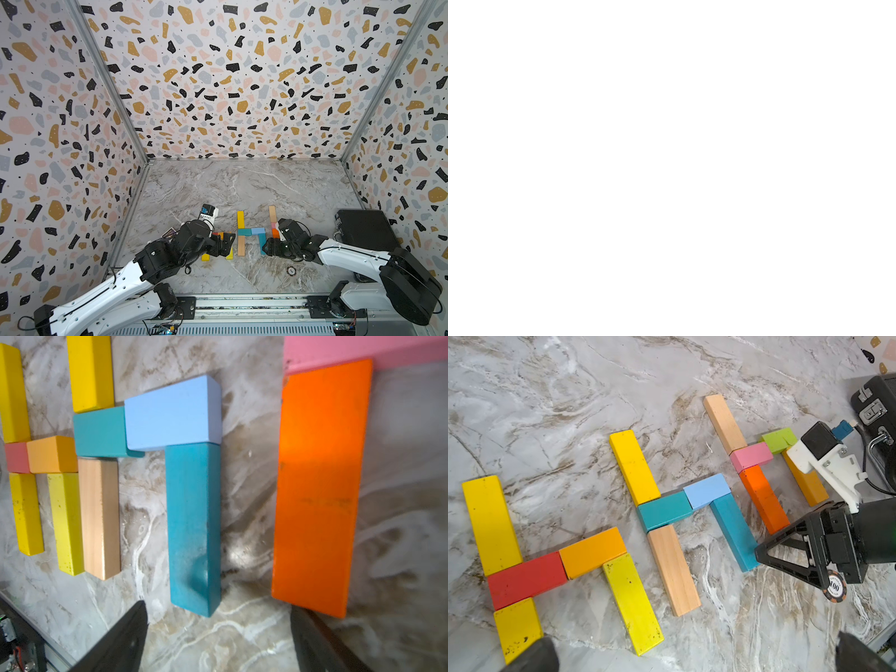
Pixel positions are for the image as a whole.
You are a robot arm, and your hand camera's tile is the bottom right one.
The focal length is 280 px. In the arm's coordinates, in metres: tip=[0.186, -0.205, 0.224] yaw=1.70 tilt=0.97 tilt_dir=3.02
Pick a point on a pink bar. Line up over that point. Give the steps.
Pink bar: at (750, 454)
Spot straight below the gripper: (619, 644)
Gap right in the picture ≈ 0.155 m
Gap up in the picture ≈ 0.224 m
Picture right, in the arm's axes = (cos(yaw), sin(yaw)) = (cos(1.70), sin(1.70)) = (-0.129, 0.992)
Picture up, in the arm's axes = (-sin(yaw), cos(yaw)) = (-0.992, -0.129)
Move = gap right × picture right + gap up × picture up = 0.155 × (-0.129, 0.992) + 0.224 × (-0.992, -0.129) = (-0.242, 0.125) m
New position = tip + move = (0.186, -0.205) + (-0.242, 0.125) = (-0.056, -0.080) m
Distance to move = √((-0.242)² + 0.125²) = 0.272 m
Lined up to begin with (within 0.02 m)? 0.272 ≥ 0.02, so no
